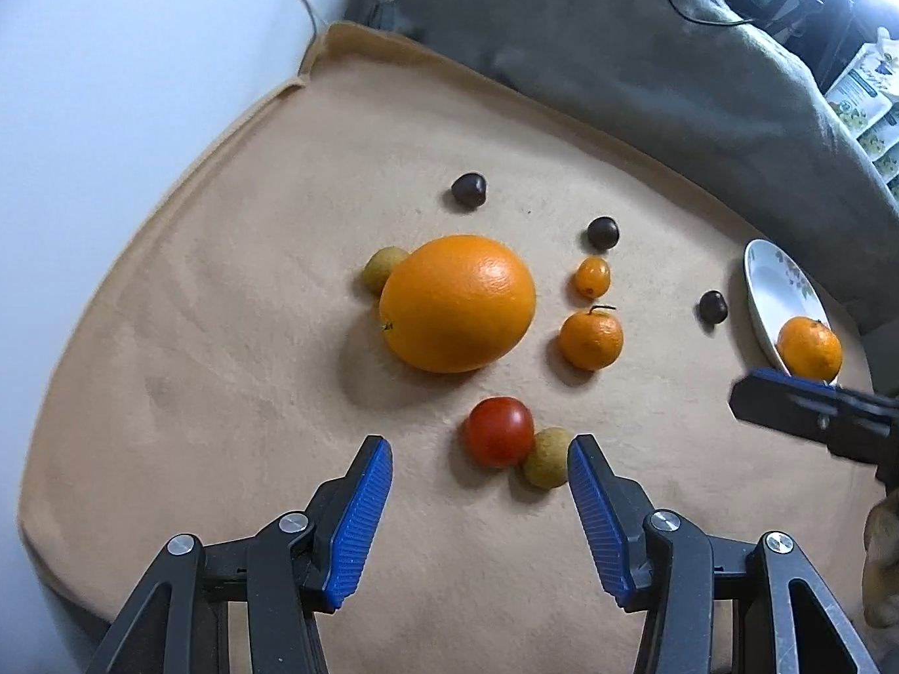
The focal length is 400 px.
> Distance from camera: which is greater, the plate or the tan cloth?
plate
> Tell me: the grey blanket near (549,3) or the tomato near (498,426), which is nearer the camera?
tomato
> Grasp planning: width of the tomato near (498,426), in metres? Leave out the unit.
0.032
